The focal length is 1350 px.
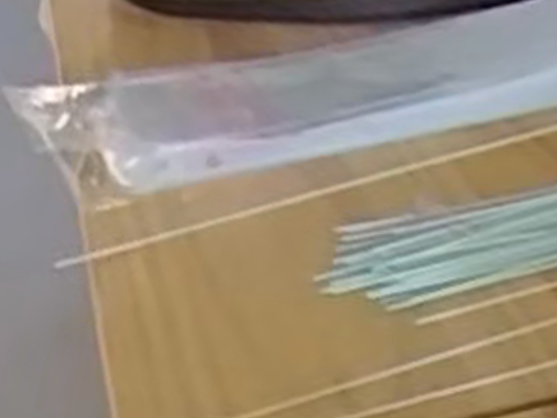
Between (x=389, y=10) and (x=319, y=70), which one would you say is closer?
(x=319, y=70)

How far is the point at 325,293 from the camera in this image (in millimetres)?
589

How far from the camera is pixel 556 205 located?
610 millimetres

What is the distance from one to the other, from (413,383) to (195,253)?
15.3 cm

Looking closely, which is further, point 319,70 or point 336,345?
point 319,70

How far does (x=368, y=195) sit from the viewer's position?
2.191 feet

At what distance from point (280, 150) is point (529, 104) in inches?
5.53

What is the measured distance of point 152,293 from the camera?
61.9cm

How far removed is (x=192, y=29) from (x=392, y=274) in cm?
37.6

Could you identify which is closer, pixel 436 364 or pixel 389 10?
pixel 436 364

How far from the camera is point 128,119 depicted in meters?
0.729

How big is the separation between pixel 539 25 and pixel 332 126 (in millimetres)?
176

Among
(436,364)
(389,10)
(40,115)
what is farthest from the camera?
(389,10)

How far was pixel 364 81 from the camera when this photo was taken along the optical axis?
754mm

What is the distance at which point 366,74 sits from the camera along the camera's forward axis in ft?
2.512

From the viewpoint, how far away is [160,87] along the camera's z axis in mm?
766

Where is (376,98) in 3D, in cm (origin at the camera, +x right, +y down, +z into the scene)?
(5.2, -5.9, 73.1)

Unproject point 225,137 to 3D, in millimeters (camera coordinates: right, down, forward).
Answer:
(-26, -36, 699)

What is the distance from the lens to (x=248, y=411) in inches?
20.63

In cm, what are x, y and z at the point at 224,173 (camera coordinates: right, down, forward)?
(-2.8, -1.8, 70.5)

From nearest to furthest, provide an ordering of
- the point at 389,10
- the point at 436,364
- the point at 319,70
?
the point at 436,364
the point at 319,70
the point at 389,10

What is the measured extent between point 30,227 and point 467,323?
126.7cm

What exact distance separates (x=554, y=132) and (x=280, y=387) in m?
0.247
